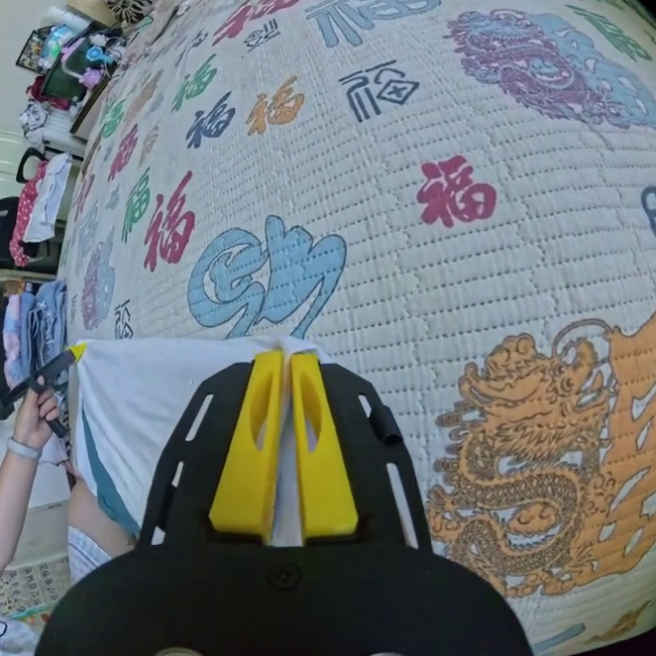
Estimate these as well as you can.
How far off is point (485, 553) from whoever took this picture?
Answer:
104 mm
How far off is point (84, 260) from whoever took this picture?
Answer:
405 mm
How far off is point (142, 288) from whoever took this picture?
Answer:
264 mm
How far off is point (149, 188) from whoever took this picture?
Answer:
287 mm
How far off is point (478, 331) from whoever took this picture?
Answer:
125 mm
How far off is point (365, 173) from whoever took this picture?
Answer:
157 mm
